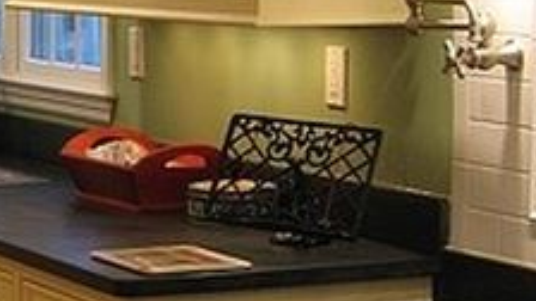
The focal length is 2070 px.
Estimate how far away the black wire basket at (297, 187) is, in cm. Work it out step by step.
Endpoints: (188, 189), (371, 188)
True size ≈ 33.7 cm
Apparent size = √((371 - 188)² + (189 - 188)²) = 183 px
Distance = focal length · true size / apparent size = 2070 · 33.7 / 183 = 381.2 cm
